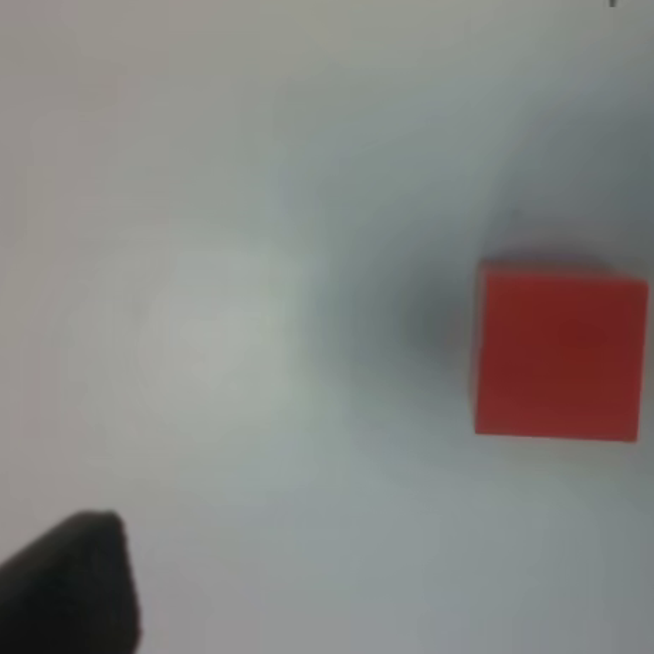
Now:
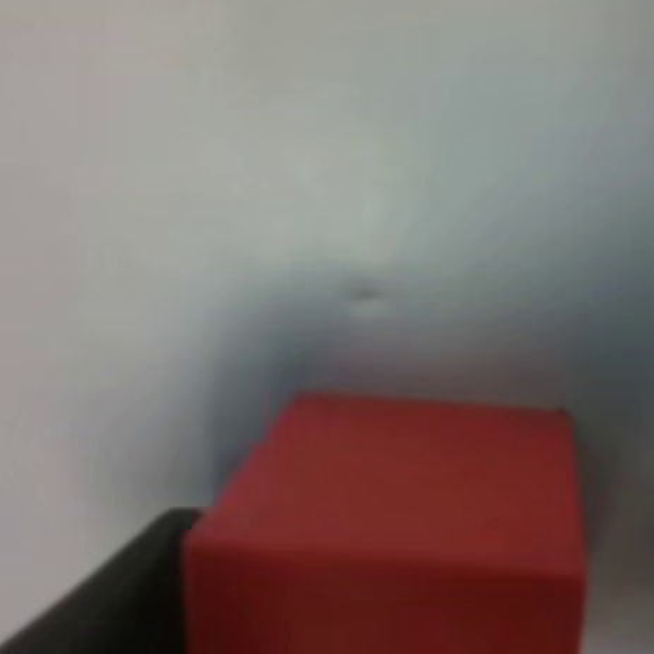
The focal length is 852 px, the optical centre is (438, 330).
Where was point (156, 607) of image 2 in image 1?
on the gripper
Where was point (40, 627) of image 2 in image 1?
on the gripper
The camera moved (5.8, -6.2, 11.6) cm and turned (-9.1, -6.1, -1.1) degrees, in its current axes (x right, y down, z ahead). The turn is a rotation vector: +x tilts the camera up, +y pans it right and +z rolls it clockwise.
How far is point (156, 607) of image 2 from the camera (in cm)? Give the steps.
In image 1: it moves with the camera, so can't triangulate
Estimated depth ~ 9.7 cm
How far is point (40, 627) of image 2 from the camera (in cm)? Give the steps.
In image 1: it moves with the camera, so can't triangulate
Estimated depth ~ 8.7 cm
